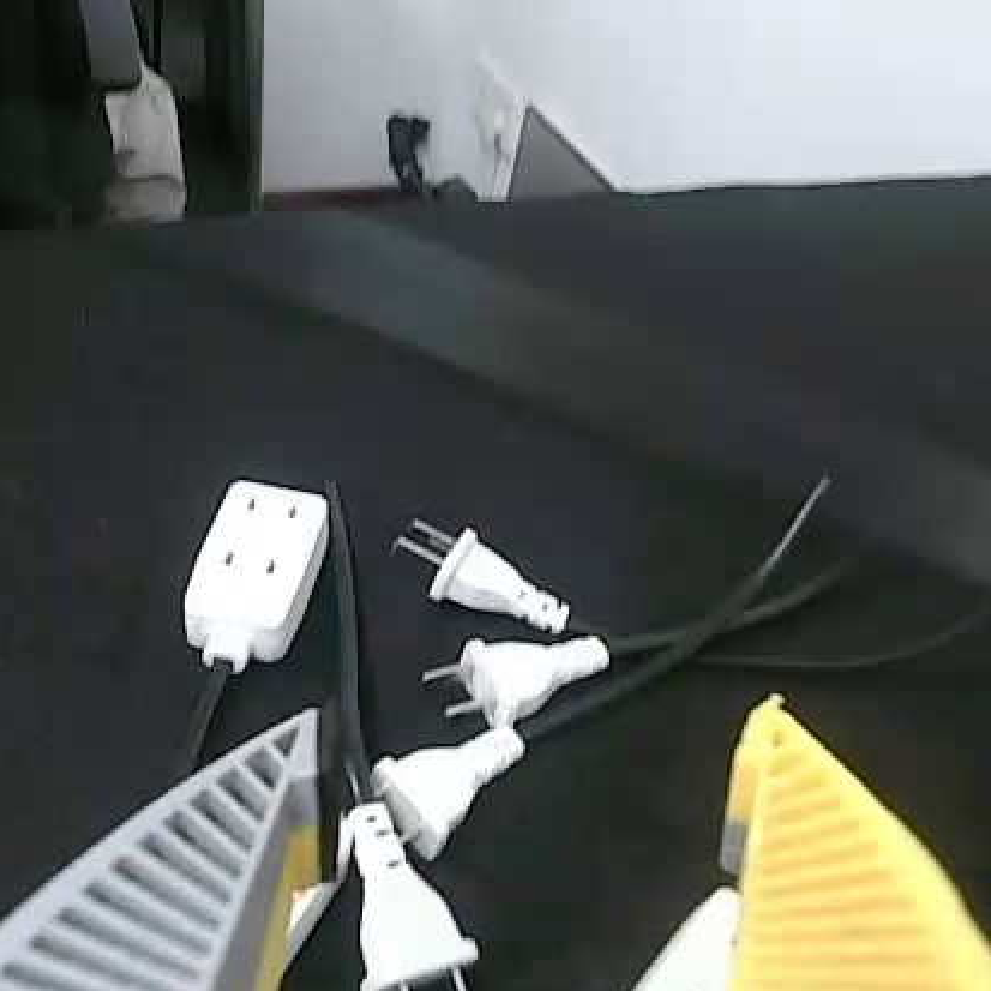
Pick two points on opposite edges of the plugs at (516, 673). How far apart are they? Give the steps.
Actual size ≈ 2.1 cm
Edges: (516, 640), (518, 719)
Size in the image = sqrt((518 - 516)^2 + (719 - 640)^2) = 79 px
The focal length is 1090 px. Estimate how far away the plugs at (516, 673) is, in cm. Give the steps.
Distance = focal length * actual size / size in the image = 1090 * 2.1 / 79 = 29.0 cm
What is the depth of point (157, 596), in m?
0.304
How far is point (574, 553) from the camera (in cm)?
33.6
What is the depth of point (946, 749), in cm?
30.2
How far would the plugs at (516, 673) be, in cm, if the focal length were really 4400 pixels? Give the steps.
Distance = focal length * actual size / size in the image = 4400 * 2.1 / 79 = 117.0 cm
